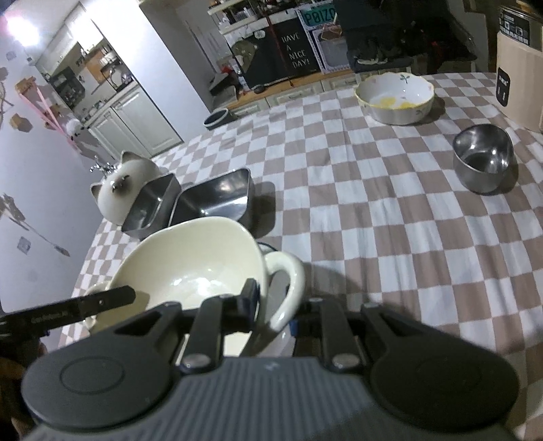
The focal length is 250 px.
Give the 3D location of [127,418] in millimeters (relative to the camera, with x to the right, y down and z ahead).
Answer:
(-28, 36, 32)

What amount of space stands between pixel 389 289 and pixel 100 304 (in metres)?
0.270

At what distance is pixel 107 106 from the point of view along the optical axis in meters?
1.921

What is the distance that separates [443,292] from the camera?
20.2 cm

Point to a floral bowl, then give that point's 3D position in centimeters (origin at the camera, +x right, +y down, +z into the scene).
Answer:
(395,98), at (23.2, -24.7, 38.6)

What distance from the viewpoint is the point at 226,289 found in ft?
0.625

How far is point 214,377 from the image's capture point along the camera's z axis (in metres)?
0.049

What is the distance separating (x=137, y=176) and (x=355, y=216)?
44.9cm

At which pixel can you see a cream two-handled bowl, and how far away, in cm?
[197,261], 20.9 cm

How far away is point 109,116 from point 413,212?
2.792 metres

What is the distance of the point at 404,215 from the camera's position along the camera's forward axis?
0.877 ft

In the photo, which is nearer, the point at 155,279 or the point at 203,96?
the point at 155,279

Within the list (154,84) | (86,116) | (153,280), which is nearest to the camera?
(153,280)

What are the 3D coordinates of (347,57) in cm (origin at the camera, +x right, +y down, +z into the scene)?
(57.0, -131.5, 153.0)

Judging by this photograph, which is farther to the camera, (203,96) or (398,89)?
(203,96)

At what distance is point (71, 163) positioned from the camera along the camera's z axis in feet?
2.834

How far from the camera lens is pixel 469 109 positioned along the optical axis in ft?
1.016

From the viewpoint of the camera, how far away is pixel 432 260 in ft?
0.737

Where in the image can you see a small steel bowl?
[483,157]

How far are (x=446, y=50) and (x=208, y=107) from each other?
1.976m
